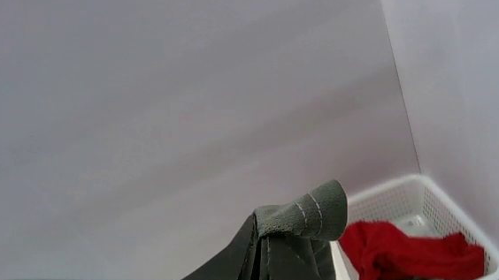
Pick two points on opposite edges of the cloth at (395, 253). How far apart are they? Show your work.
Actual size ≈ 24.9 cm
Edge pixels: (346, 253), (483, 253)
Size in pixels = 483 − 346 = 137 px
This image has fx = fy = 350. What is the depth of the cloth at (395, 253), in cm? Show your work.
Depth = focal length × actual size ÷ size in pixels = 350 × 24.9 ÷ 137 = 63.6 cm
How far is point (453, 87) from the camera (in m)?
0.517
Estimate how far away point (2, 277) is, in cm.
87.6
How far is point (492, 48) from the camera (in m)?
0.392
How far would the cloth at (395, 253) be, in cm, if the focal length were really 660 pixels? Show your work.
Depth = focal length × actual size ÷ size in pixels = 660 × 24.9 ÷ 137 = 120.0 cm
